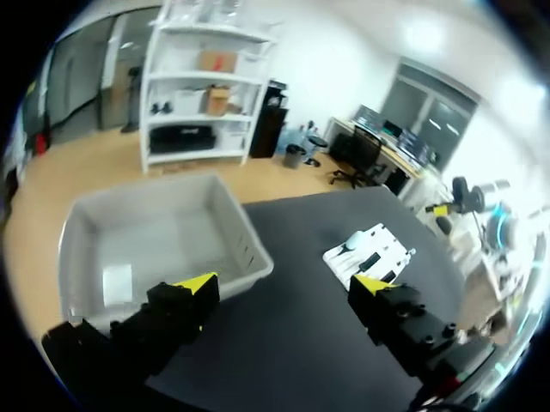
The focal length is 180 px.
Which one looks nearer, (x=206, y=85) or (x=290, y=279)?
(x=290, y=279)

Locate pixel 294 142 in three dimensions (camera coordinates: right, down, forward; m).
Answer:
(0.158, -0.935, 2.408)

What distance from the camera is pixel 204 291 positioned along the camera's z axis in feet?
0.274

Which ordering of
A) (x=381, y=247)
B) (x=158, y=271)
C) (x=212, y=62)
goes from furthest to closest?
(x=212, y=62) > (x=381, y=247) > (x=158, y=271)

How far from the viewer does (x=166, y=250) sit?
0.273 meters

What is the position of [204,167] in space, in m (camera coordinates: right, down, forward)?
(-0.831, -0.442, 1.743)

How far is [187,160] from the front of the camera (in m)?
1.745

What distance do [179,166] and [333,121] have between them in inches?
91.86

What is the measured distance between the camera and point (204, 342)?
18.0cm

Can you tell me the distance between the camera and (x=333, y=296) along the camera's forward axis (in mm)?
299

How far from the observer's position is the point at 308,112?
2.319 meters

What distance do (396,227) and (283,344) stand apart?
564 mm

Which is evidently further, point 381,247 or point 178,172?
point 178,172

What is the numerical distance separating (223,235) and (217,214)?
0.160 ft

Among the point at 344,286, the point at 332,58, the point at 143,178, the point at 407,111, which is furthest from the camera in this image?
the point at 407,111

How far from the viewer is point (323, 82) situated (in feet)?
6.716

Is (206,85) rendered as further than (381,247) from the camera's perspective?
Yes

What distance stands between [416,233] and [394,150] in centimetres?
214.1

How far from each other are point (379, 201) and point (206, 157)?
1.855m

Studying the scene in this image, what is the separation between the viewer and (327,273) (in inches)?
13.27

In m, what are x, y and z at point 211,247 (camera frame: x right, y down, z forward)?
(-0.133, 0.071, 0.314)

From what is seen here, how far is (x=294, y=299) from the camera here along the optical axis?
276mm

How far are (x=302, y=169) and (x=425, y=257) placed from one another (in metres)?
1.984
